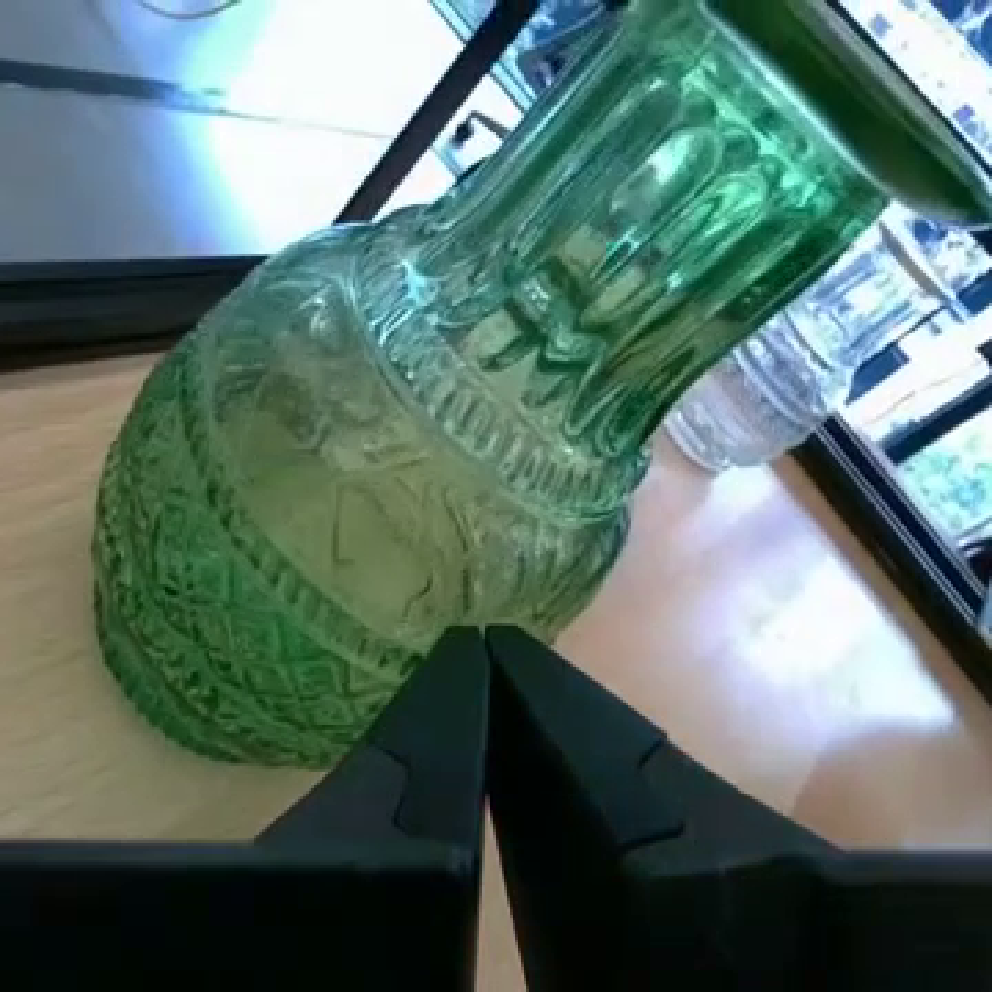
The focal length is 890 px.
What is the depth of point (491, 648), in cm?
9.7
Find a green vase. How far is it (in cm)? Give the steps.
Location: (376, 464)
Edges: (133, 698), (850, 49)
Apparent size = √((850 − 133)² + (698 − 49)²) = 967 px
Physical size ≈ 13.0 cm
Depth = focal length × physical size ÷ apparent size = 890 × 13.0 ÷ 967 = 12.0 cm
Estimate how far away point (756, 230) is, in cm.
9.5
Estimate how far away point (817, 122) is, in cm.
8.9
